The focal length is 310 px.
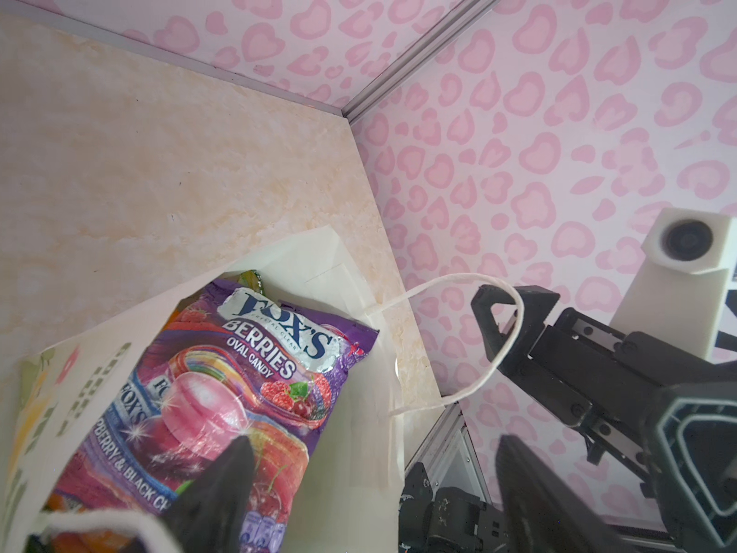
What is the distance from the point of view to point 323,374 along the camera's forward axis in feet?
0.696

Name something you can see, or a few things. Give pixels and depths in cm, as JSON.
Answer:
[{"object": "purple berry candy packet", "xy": [239, 382], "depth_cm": 18.1}]

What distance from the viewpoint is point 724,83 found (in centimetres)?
44.1

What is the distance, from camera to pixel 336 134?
704 millimetres

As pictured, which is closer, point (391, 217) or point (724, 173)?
point (724, 173)

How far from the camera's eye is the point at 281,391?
19.2cm

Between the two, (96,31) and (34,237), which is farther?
(96,31)

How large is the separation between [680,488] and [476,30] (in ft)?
2.394

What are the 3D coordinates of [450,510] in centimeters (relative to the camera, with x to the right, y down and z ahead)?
(12.2, 32.6, 45.9)

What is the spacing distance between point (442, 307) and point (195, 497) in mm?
744

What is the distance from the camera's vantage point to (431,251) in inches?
30.11

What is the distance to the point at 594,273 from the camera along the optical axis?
1.912ft

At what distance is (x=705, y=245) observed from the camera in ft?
0.545

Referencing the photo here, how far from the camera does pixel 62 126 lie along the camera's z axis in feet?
1.073

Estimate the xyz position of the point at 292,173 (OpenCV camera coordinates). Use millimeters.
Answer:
(-138, -174, 565)

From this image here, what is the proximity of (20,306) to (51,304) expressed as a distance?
18 millimetres

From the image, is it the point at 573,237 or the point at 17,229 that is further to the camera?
the point at 573,237

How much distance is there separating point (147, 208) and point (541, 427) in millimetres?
830
